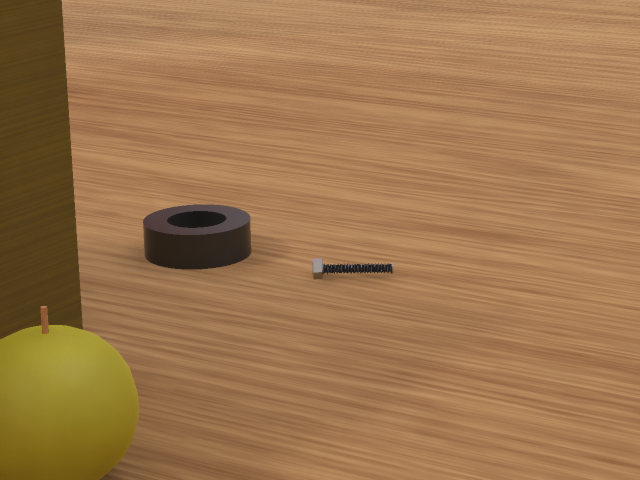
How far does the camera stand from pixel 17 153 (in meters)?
0.724

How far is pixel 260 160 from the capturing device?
3.590 feet

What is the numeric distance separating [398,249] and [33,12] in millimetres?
269

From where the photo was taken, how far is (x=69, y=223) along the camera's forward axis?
76.0 centimetres

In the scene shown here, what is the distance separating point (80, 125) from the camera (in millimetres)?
1200

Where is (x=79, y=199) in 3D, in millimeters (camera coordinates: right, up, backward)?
(-146, 25, -1012)

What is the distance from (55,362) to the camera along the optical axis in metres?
0.600

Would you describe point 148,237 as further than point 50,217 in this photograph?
Yes

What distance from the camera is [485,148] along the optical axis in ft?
3.654

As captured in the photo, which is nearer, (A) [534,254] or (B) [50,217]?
(B) [50,217]

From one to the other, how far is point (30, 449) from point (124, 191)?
44.6 cm

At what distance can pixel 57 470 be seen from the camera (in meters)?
0.600

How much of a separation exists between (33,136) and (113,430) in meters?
0.177

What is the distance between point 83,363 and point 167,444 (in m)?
0.076

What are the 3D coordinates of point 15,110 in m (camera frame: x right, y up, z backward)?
(-0.131, 0.056, -0.719)

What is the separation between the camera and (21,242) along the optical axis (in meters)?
0.734

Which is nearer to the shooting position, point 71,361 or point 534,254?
point 71,361
